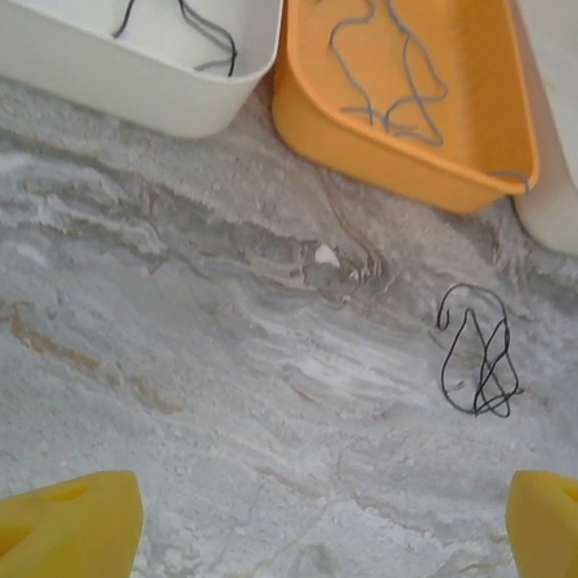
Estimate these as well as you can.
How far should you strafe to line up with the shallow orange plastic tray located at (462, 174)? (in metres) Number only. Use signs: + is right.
+0.108
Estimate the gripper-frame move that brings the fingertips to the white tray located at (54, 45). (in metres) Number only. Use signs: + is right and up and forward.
(-0.151, +0.085, +0.247)
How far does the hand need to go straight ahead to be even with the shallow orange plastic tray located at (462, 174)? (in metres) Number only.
0.331
